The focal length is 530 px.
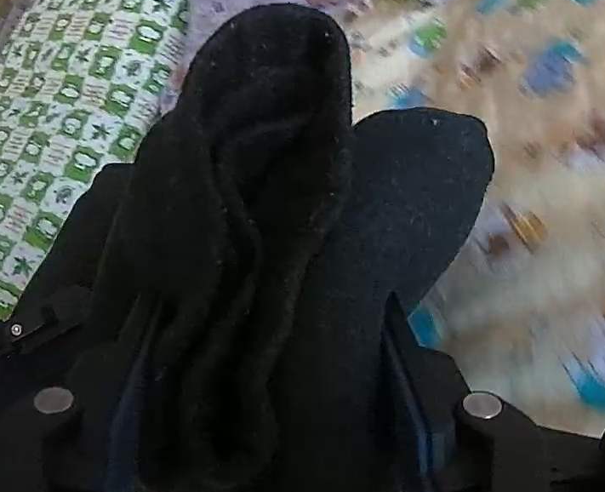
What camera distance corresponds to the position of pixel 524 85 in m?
0.22

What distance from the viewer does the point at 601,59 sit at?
7.39 inches

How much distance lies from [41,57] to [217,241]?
69.1cm

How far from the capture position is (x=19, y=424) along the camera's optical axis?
7.2 cm

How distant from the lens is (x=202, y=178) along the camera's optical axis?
0.11 meters

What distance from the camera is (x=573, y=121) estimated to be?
187 millimetres

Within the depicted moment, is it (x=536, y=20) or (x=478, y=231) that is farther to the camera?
(x=536, y=20)

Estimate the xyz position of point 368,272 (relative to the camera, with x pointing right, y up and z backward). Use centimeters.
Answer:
(1.4, -0.6, -11.2)

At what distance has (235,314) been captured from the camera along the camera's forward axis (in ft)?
0.35

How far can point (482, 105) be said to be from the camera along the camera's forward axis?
245mm

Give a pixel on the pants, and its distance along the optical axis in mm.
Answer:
(271, 252), 108 mm

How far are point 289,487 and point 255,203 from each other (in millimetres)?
62

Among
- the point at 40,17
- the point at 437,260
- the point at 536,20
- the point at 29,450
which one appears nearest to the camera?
the point at 29,450

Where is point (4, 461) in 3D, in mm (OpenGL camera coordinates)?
(-42, -34, -64)

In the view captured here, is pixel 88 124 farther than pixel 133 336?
Yes

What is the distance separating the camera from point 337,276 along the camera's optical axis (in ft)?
0.36

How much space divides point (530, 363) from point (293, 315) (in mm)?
90

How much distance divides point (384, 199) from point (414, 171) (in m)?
0.01
